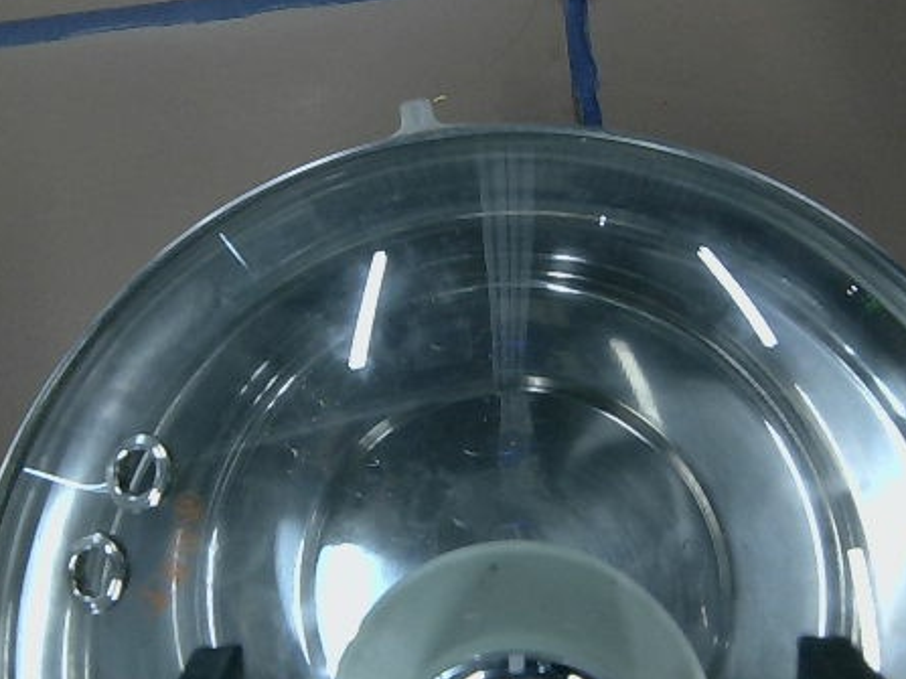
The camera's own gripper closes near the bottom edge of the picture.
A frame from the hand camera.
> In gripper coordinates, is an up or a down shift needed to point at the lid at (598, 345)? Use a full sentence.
In the gripper's own frame, pointing straight at the lid at (598, 345) requires the gripper to move up.
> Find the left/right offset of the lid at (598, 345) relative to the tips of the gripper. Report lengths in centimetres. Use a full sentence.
The left/right displacement of the lid at (598, 345) relative to the tool tip is 3.3 centimetres right.
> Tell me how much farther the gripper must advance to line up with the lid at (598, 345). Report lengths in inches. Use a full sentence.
The gripper's remaining advance to be level with the lid at (598, 345) is 4.6 inches.
